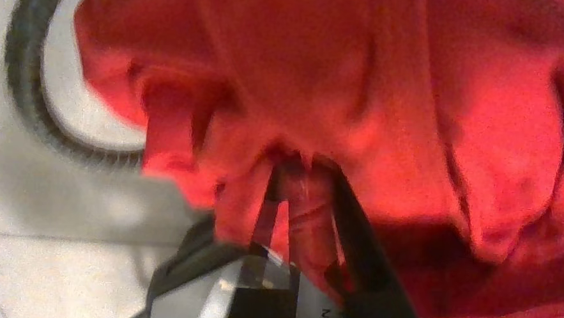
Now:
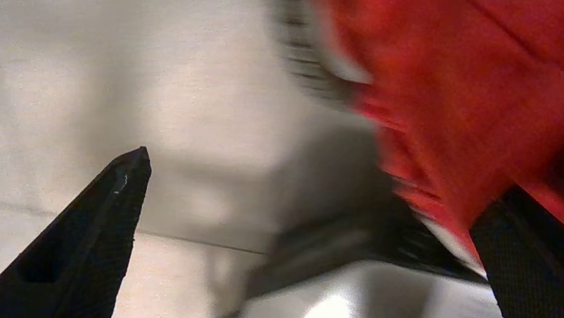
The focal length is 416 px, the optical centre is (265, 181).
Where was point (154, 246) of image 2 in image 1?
[81, 251]
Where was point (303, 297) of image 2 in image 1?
[195, 292]
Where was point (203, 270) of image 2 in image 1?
[130, 266]
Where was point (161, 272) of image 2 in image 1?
[91, 274]
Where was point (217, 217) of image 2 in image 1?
[136, 218]
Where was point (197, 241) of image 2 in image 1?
[118, 241]
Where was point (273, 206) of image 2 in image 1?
[184, 203]
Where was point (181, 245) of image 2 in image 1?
[105, 247]
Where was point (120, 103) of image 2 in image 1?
[20, 121]
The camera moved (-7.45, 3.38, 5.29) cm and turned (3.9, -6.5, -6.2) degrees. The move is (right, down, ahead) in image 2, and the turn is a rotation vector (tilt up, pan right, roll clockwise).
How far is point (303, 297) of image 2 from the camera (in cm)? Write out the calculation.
Match in image 1: (195, 292)
Lens distortion: small
With the camera's turn undone = (195, 292) rotated by (-3.9, 6.5, 6.2) degrees = (229, 315)
Parallax in x = 229 - 303 = -74 px
Pixels from centre = 229 - 265 = -36 px
Depth = (focal length × move right - pixels from centre × move ahead) / parallax = (416 × (-7.45) - (-36) × 5.29) / (-74) = (-3099.2 - (-190.44)) / (-74) = -2908.76 / (-74) = 39.3 cm
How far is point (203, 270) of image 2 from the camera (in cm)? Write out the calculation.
Match in image 1: (130, 266)
Lens distortion: small
With the camera's turn undone = (130, 266) rotated by (-3.9, 6.5, 6.2) degrees = (169, 280)
Parallax in x = 169 - 203 = -34 px
Pixels from centre = 169 - 265 = -96 px
Depth = (focal length × move right - pixels from centre × move ahead) / parallax = (416 × (-7.45) - (-96) × 5.29) / (-34) = (-3099.2 - (-507.84)) / (-34) = -2591.36 / (-34) = 76.2 cm
